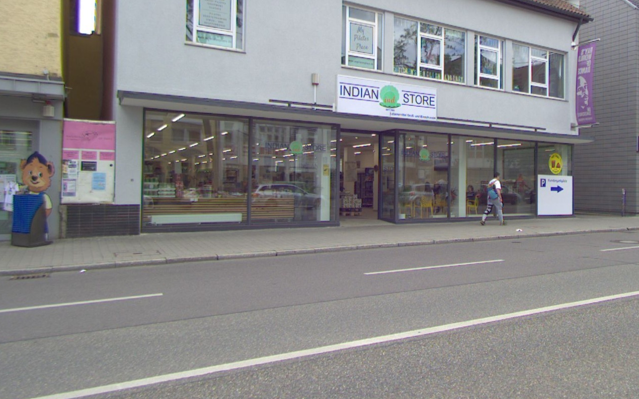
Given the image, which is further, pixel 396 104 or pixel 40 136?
pixel 396 104

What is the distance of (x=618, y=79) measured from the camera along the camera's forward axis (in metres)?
21.3

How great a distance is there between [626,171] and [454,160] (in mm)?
9694

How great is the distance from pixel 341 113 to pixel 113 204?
6.08 metres

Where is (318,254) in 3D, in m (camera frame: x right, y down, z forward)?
(0.01, 1.04, 9.93)

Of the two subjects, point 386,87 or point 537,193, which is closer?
point 386,87

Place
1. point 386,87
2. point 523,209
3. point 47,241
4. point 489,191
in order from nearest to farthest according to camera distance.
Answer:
point 47,241 < point 386,87 < point 489,191 < point 523,209

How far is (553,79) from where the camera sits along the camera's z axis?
19.6 meters

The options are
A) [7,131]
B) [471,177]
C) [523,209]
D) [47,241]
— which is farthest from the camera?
[471,177]

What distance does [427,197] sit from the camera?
1741 cm

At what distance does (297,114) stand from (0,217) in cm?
728

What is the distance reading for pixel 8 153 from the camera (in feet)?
38.4

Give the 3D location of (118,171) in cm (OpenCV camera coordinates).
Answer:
(-474, -67, 1230)

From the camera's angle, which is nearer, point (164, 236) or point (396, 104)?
point (164, 236)

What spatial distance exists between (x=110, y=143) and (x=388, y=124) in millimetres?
8040

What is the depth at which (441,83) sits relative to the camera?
644 inches

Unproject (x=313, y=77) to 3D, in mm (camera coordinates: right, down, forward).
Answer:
(-148, -3384, 14184)

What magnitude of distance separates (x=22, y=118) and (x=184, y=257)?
5.39 metres

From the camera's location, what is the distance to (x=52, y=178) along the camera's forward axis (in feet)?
38.5

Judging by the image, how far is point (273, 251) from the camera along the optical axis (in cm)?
1040

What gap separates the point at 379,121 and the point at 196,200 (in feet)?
19.1

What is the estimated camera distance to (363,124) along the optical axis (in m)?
16.1

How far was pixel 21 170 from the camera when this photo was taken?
1119 centimetres
